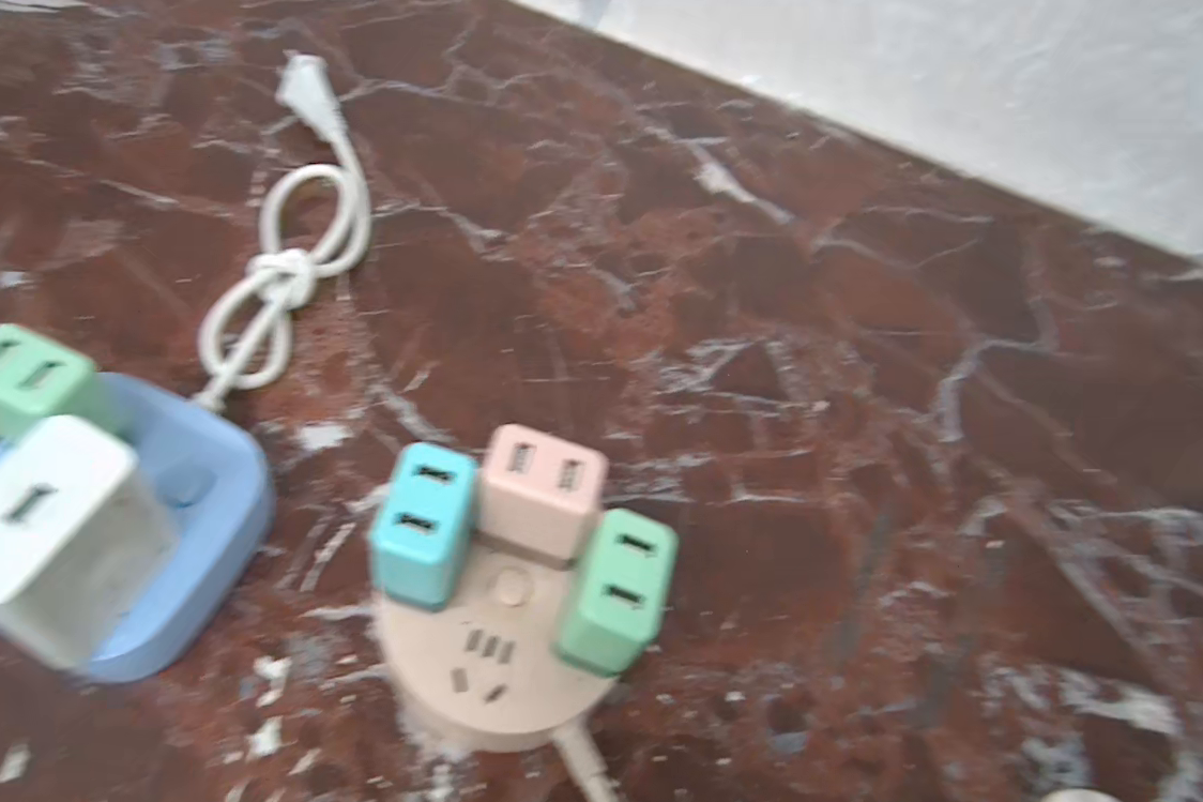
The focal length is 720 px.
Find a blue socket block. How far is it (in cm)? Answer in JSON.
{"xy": [430, 508], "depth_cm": 24.0}
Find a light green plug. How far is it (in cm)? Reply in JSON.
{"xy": [16, 374], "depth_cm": 24.2}
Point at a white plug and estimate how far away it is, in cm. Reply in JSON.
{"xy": [51, 543], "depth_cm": 20.5}
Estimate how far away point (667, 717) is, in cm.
29.0
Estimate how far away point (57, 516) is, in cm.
21.0
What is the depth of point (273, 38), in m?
0.474
